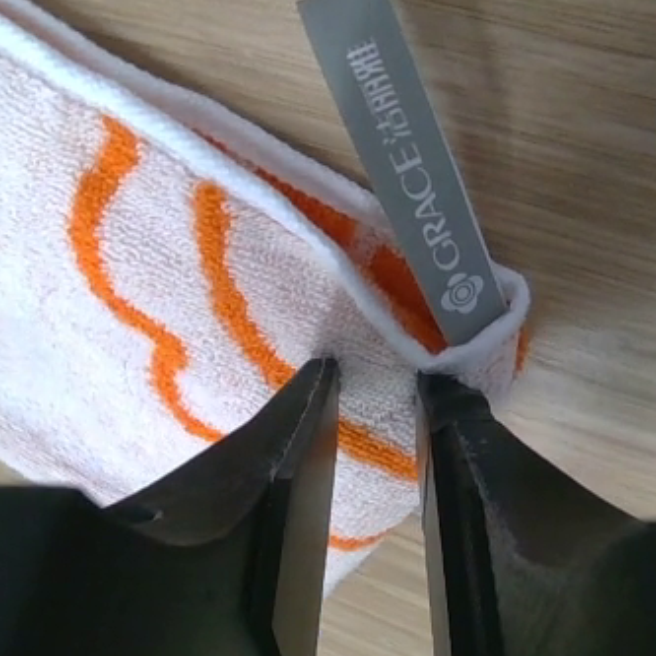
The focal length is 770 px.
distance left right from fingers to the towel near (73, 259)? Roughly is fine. 6 cm to the left
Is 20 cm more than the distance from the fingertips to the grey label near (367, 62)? Yes
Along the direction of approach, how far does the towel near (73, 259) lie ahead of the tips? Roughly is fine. About 2 cm
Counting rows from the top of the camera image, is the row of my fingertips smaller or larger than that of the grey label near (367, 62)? Larger
